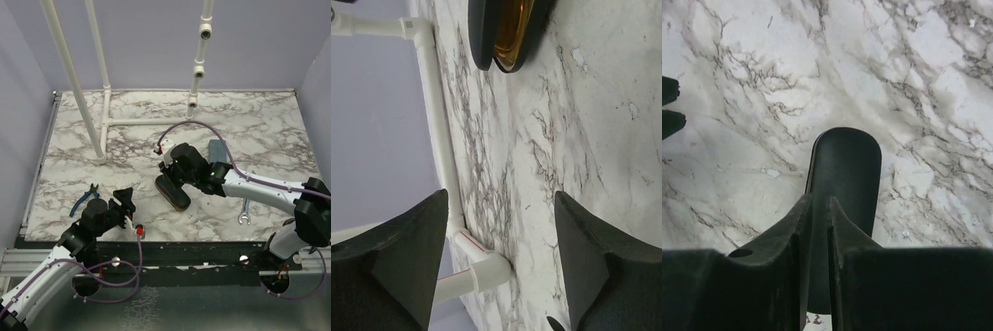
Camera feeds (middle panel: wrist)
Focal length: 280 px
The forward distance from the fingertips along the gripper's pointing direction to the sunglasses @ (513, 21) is 11.2 centimetres.
